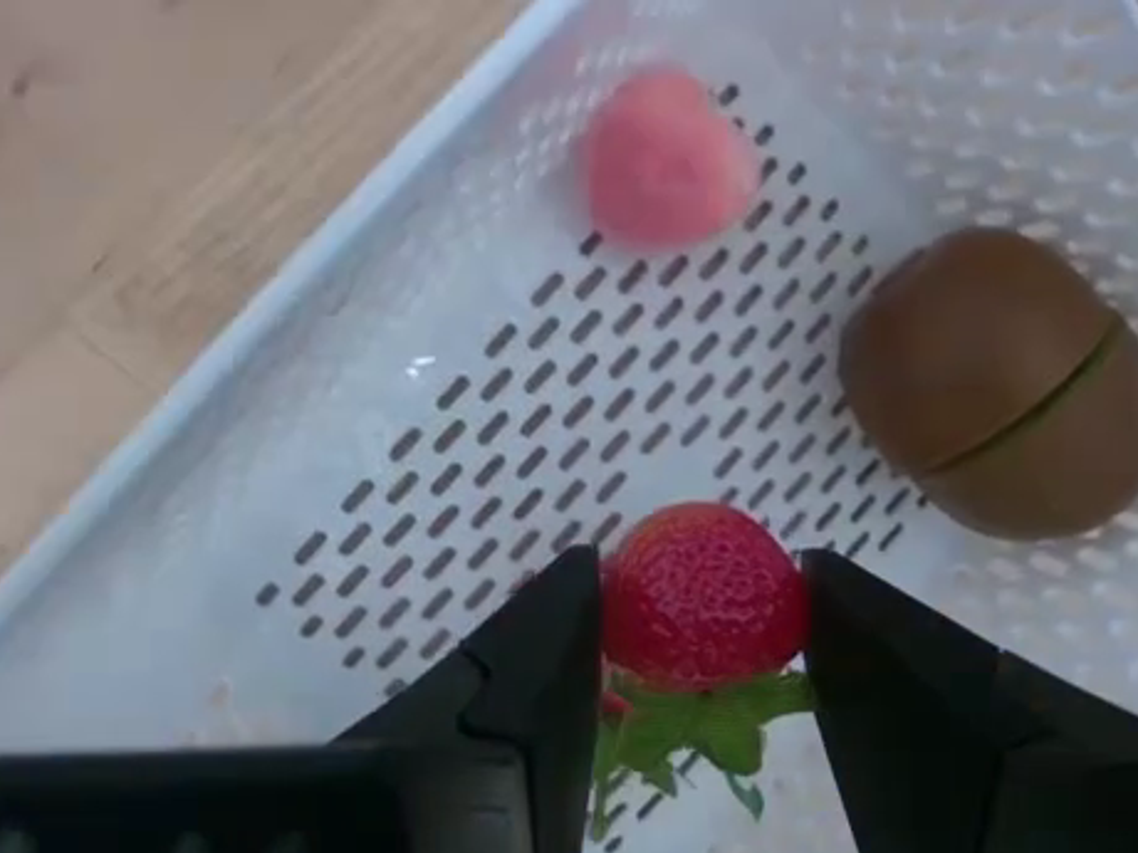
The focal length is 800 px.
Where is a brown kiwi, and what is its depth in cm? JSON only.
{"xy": [1000, 384], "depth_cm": 14.7}
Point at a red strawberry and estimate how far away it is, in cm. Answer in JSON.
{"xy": [703, 594], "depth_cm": 9.8}
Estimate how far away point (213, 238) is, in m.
0.154
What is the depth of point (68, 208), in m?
0.149
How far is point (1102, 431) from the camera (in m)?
0.148
